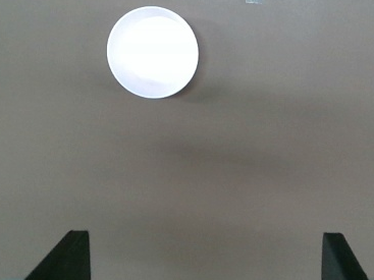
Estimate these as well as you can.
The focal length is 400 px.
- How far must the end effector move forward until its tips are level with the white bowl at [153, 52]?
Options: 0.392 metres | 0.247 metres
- 0.392 metres
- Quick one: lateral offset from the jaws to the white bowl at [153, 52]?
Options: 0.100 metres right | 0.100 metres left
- 0.100 metres left
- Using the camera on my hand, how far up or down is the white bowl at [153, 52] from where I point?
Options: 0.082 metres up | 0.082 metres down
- 0.082 metres up
